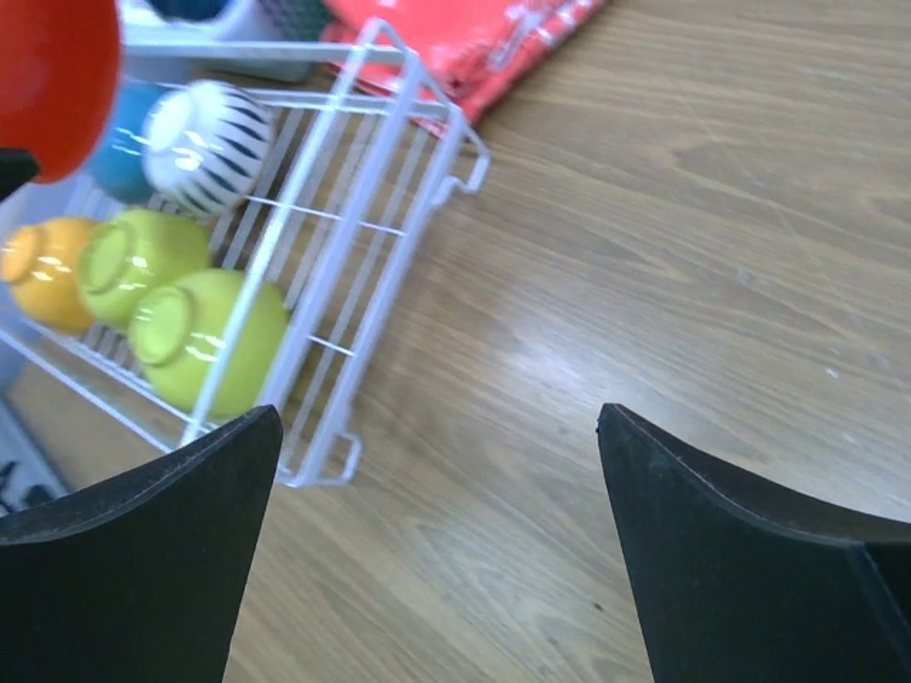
### Suppose the lens faces south horizontally: is the lime green bowl at (144, 248) more to the east or west of the image centre?
east

### If a curtain were drawn across the photo starting from the left edge, would the red-orange bowl at (59, 43) be hidden before the centre is?
yes

